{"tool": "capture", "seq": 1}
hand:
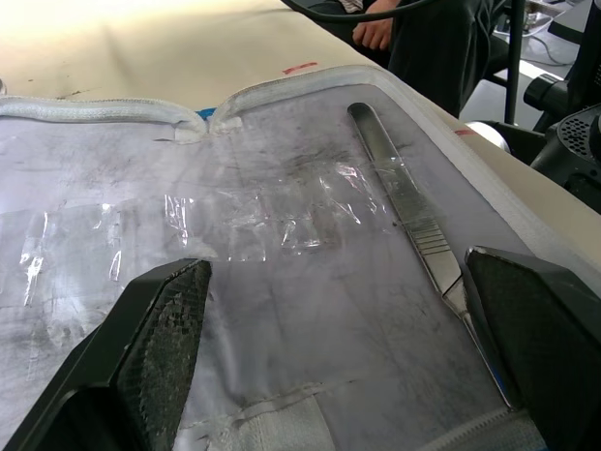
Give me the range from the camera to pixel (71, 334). Approx. 9.5 centimetres.
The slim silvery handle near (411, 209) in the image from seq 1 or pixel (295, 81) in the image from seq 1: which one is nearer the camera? The slim silvery handle near (411, 209) in the image from seq 1.
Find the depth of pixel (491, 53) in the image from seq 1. Approx. 88.5 centimetres.
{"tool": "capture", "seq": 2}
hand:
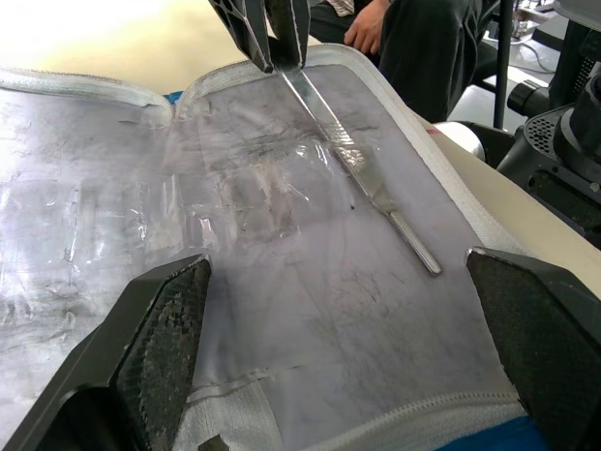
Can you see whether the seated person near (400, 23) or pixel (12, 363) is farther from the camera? The seated person near (400, 23).
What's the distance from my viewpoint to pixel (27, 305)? Approx. 9.3 centimetres.
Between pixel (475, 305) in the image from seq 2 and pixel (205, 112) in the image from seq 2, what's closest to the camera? Pixel (475, 305) in the image from seq 2.
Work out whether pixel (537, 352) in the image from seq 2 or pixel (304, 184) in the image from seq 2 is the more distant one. Pixel (304, 184) in the image from seq 2.
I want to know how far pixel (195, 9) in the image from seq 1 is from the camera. Approx. 28.6 centimetres.
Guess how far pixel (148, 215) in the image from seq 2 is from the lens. Approx. 11.5 centimetres.
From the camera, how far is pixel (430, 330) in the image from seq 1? Approx. 9.0 centimetres.
